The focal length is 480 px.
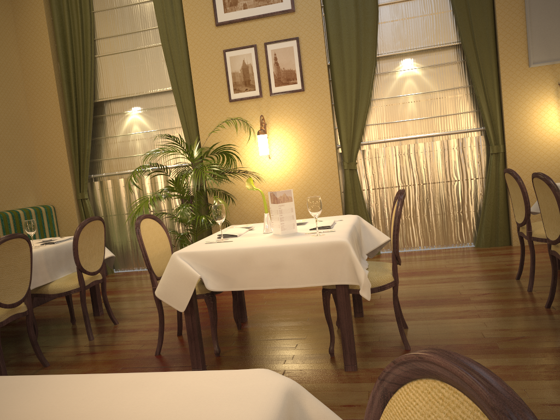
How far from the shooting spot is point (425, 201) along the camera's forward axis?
5.69 meters

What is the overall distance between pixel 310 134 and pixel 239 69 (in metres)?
1.16

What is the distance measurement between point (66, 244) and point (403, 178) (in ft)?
12.1

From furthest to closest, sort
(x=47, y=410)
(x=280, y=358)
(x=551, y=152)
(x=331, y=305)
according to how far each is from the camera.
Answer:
(x=551, y=152) → (x=331, y=305) → (x=280, y=358) → (x=47, y=410)

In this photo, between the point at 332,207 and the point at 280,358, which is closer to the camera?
the point at 280,358

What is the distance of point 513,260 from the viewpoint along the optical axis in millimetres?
4743

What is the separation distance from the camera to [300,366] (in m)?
2.86

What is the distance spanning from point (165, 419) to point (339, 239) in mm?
1833

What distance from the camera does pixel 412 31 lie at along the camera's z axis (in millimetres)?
5466

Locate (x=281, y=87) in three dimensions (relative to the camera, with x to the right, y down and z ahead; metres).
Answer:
(0.02, -1.44, 5.70)

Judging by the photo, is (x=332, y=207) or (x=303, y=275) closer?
(x=303, y=275)

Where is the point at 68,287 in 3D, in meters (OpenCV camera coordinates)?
(-1.64, 0.60, 3.76)

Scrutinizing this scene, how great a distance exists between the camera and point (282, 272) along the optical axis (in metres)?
2.67

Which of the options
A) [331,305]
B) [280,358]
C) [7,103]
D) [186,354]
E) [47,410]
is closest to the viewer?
[47,410]

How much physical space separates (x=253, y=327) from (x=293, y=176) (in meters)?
2.53

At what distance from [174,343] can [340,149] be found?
3.29 metres

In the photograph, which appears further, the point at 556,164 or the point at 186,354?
the point at 556,164

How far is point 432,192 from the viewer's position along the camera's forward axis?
18.6 ft

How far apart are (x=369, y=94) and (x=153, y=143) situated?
284 cm

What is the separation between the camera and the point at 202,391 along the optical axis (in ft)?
3.20

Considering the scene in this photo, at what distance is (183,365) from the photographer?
3085 mm

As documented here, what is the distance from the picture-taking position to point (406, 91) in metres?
5.65

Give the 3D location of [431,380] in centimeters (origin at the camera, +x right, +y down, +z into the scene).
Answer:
(18, 21, 59)
